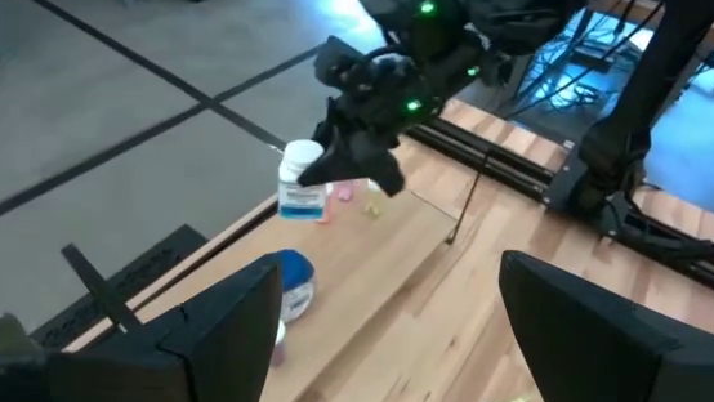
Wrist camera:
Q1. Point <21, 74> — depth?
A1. 2.31 m.

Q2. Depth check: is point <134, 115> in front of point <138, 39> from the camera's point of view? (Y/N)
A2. Y.

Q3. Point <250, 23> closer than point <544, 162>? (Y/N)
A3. N.

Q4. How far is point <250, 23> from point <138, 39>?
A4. They're about 0.76 m apart.

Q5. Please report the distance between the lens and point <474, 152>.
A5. Depth: 0.78 m.

